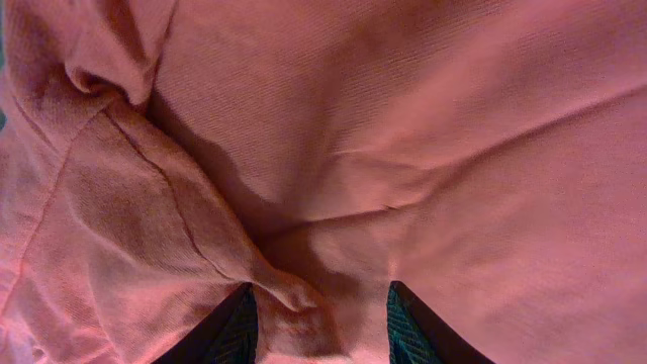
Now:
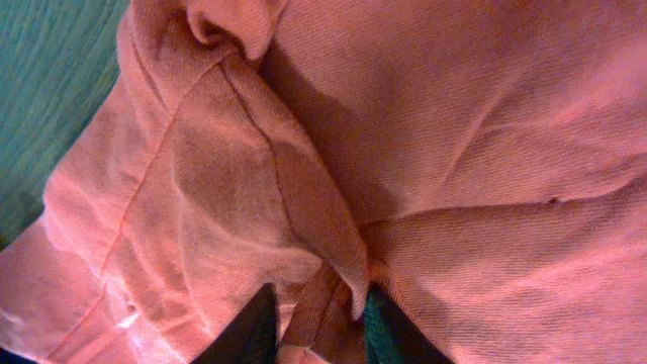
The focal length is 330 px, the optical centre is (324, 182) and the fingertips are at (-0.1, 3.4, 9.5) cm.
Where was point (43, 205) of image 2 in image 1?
out of view
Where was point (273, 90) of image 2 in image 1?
[159, 128]
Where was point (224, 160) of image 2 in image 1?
[124, 192]
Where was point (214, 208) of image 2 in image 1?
[120, 237]
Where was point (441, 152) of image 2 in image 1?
[300, 176]
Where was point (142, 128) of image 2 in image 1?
[35, 169]
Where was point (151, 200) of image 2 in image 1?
[52, 238]
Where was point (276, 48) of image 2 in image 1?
[157, 94]
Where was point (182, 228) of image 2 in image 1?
[89, 260]
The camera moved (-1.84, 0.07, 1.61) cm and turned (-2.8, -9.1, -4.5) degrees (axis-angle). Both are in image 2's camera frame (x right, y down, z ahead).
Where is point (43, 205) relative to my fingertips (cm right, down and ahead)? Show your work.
In image 1: out of view, so can't triangulate
Estimated depth ≈ 18.4 cm
Right of the camera ≈ -15.9 cm
Down from the camera ≈ 1.3 cm
Offset = (right, down, depth) - fingertips = (-15.9, 1.3, 18.4) - (-0.1, 3.4, 9.5) = (-15.8, -2.1, 8.9) cm
Between the fingers? no
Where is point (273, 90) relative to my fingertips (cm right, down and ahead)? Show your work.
In image 1: (159, 128)
Lens distortion: small
Corrected for the turn = (159, 128) rotated by (2.8, 9.1, 4.5) degrees = (224, 105)
Shift in x = 224 - 273 = -49 px
Pixels from centre = 224 - 324 = -100 px
Depth = (focal length * move right - pixels from centre * move ahead) / shift = (330 * (-1.84) - (-100) * 1.61) / (-49) = (-607.2 - (-161)) / (-49) = -446.2 / (-49) = 9.1 cm
Right of the camera = (x - centre x) * depth / focal length = (273 - 324) * 9.1 / 330 = -1.4 cm
Down from the camera = (y - centre y) * depth / focal length = (90 - 182) * 9.1 / 330 = -2.5 cm
Offset = (right, down, depth) - fingertips = (-1.4, -2.5, 9.1) - (-0.1, 3.4, 9.5) = (-1.3, -5.9, -0.4) cm
Between the fingers? no
